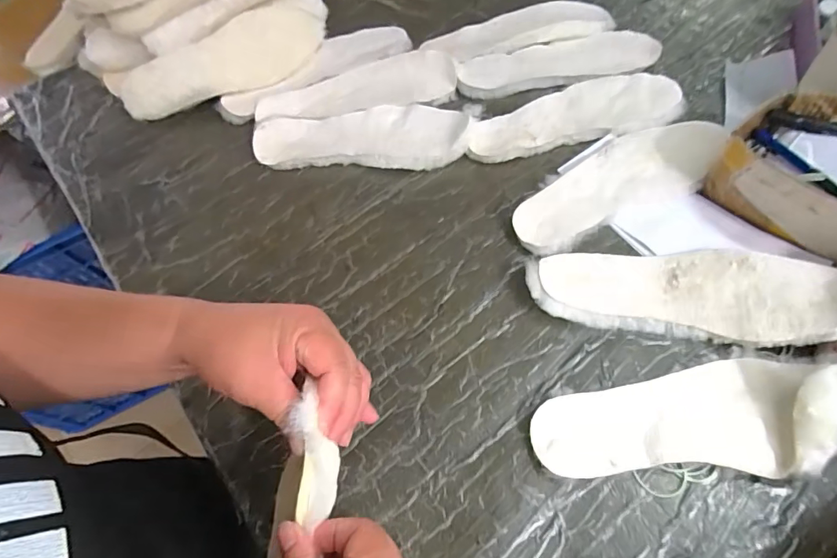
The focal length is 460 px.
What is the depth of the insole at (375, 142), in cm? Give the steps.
Opposite edges: (252, 137), (467, 137)
True size ≈ 27.1 cm
Size in pixels = 467 − 252 = 215 px
Depth = focal length × true size ÷ size in pixels = 460 × 27.1 ÷ 215 = 58.0 cm
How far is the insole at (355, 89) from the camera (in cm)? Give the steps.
Opposite edges: (258, 103), (456, 77)
True size ≈ 27.3 cm
Size in pixels = √((456 − 258)² + (103 − 77)²) = 200 px
Depth = focal length × true size ÷ size in pixels = 460 × 27.3 ÷ 200 = 62.8 cm
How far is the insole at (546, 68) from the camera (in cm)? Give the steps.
Opposite edges: (457, 83), (661, 44)
True size ≈ 28.4 cm
Size in pixels = √((661 − 457)² + (83 − 44)²) = 208 px
Depth = focal length × true size ÷ size in pixels = 460 × 28.4 ÷ 208 = 62.8 cm
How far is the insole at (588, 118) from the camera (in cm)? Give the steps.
Opposite edges: (467, 141), (682, 91)
True size ≈ 27.7 cm
Size in pixels = √((682 − 467)² + (141 − 91)²) = 221 px
Depth = focal length × true size ÷ size in pixels = 460 × 27.7 ÷ 221 = 57.7 cm
